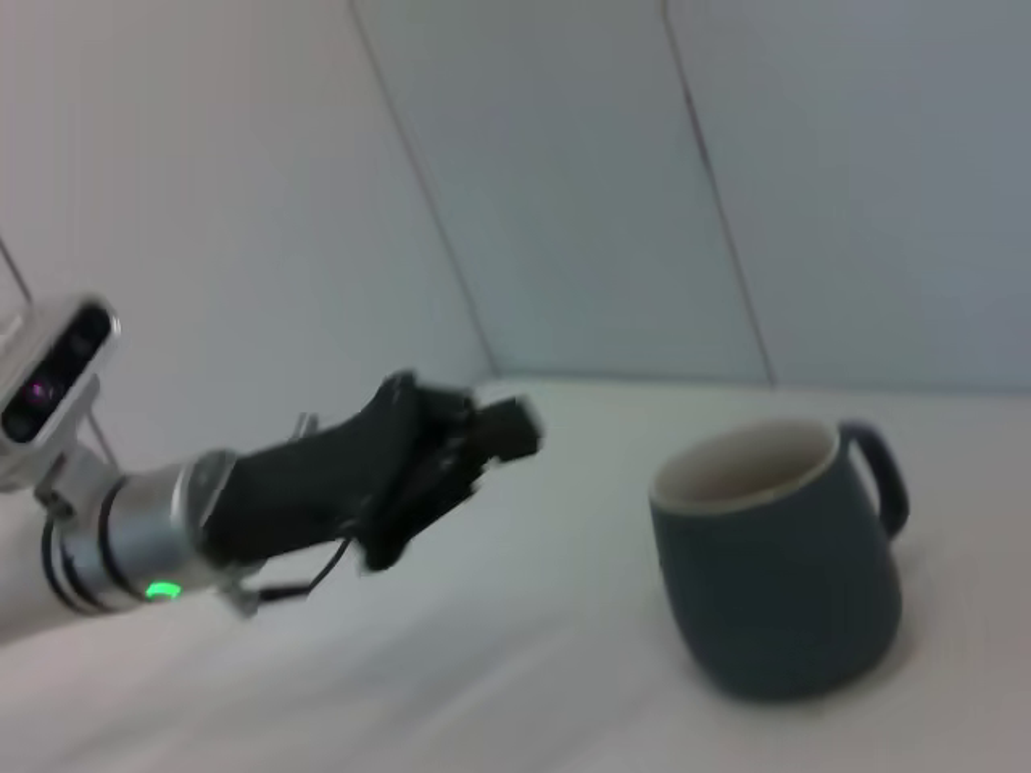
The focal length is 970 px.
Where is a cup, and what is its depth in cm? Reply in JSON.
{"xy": [770, 532], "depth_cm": 36.6}
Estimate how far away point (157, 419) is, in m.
0.869
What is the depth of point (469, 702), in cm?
47.7
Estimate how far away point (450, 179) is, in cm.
94.8
